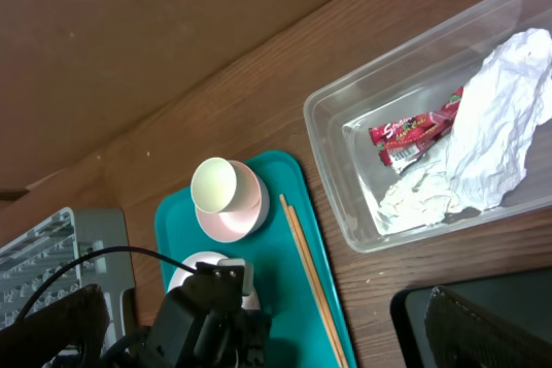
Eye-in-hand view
Reading the photo right to left like a line of Arabic text, do you come to the red shiny snack wrapper after or before the photo's centre? Before.
If a printed copy of the photo were rotated by 180 degrees twice, where would the red shiny snack wrapper be, left or right? Right.
